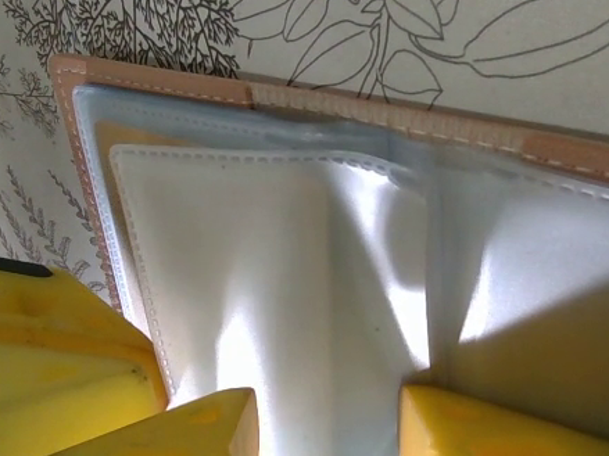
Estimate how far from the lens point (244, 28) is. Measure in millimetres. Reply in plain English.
From the lens, point (244, 28) is about 87 mm away.
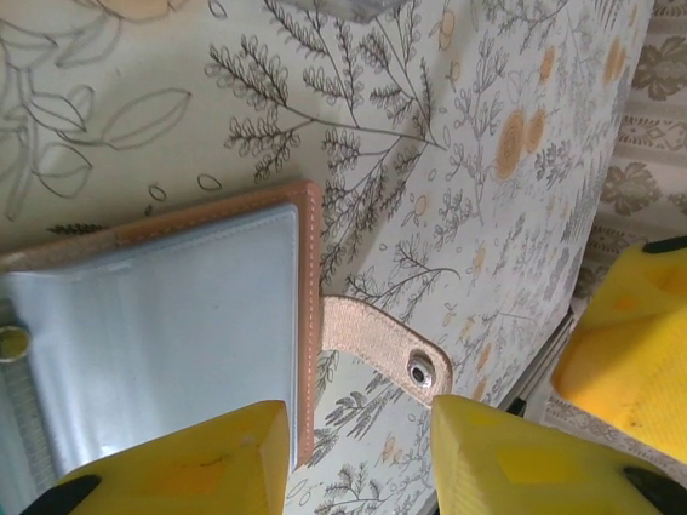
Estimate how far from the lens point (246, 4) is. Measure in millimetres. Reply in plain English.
From the lens, point (246, 4) is about 102 mm away.
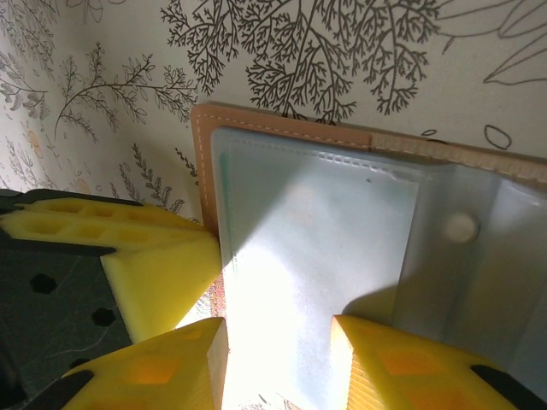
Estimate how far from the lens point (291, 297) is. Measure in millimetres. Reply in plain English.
From the lens, point (291, 297) is about 104 mm away.
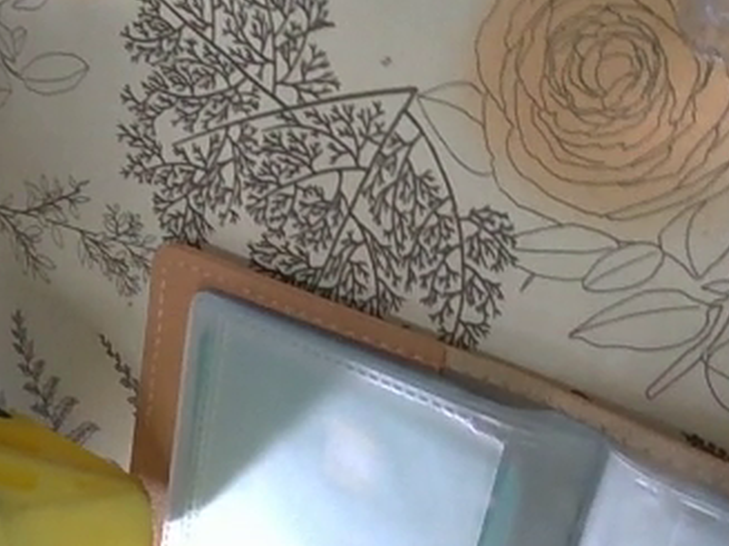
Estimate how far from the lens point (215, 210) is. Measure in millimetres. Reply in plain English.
From the lens, point (215, 210) is about 156 mm away.
